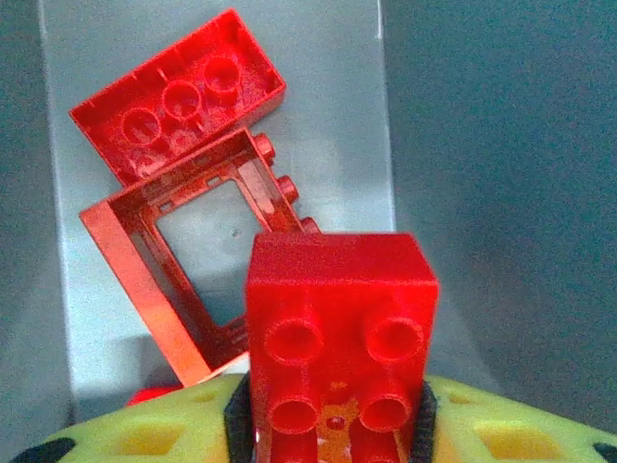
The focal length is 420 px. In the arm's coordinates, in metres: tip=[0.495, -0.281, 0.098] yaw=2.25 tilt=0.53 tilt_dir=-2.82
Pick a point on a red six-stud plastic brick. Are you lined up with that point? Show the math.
Red six-stud plastic brick: pixel (338, 309)
Going straight down, the gripper lands at: (331, 397)
Offset right in the image ≈ -0.003 m
Offset up in the image ≈ 0.023 m
Image right, in the arm's axes = (cos(yaw), sin(yaw)) = (cos(2.25), sin(2.25)) = (-0.628, 0.778)
Image up, in the arm's axes = (-sin(yaw), cos(yaw)) = (-0.778, -0.628)
Move = offset right × image right + offset up × image up = -0.003 × (-0.628, 0.778) + 0.023 × (-0.778, -0.628) = (-0.016, -0.017) m
New position = tip + move = (0.495, -0.281) + (-0.016, -0.017) = (0.479, -0.298) m
Length of the move = √((-0.016)² + (-0.017)²) = 0.023 m
Lined up (within 0.02 m)? 0.023 ≥ 0.02, so no
